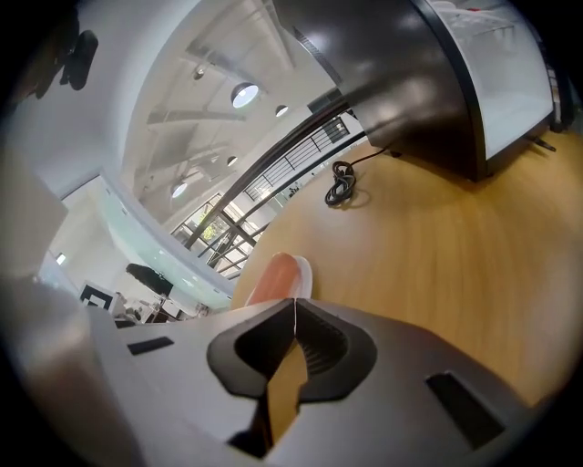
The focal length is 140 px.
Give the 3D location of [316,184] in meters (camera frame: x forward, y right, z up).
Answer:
(0.484, 0.075, 0.169)

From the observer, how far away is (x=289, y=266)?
19.2cm

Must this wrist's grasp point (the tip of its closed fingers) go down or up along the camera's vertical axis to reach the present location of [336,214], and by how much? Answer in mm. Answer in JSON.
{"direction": "up", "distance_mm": 86}

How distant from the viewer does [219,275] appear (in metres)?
1.427

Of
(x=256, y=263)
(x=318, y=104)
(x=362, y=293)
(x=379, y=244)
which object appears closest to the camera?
(x=362, y=293)

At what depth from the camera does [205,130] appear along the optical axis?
305.9cm

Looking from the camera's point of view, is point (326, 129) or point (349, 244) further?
point (326, 129)

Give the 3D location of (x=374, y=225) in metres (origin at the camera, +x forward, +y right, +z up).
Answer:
(0.191, 0.119, 0.008)

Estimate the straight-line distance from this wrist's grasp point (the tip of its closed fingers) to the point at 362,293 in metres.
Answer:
0.087

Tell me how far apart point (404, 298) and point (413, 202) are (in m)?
0.144

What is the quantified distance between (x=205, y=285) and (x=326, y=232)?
5.618 feet

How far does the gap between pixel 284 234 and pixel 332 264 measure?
0.189 meters

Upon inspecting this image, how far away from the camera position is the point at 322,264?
0.681 feet

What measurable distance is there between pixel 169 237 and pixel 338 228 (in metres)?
1.627

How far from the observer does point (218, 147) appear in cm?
408.6

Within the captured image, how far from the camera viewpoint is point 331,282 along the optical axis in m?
0.174

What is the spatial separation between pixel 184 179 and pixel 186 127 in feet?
4.780

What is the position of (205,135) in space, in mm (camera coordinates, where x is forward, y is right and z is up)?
(3225, -2732, 2891)

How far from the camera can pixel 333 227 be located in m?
0.252

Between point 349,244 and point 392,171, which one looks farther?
point 392,171

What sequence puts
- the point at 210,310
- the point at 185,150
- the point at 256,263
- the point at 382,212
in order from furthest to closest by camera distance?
the point at 185,150, the point at 210,310, the point at 256,263, the point at 382,212

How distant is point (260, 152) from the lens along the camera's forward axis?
5.045m

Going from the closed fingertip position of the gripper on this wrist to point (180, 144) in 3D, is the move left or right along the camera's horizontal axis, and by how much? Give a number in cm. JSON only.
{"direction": "left", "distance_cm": 306.5}

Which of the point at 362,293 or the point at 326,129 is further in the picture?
the point at 326,129

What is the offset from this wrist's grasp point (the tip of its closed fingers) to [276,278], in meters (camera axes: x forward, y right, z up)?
(0.077, -0.020, -0.013)

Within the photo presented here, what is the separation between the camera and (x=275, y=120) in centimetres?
400.7

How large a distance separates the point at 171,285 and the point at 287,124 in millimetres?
5673
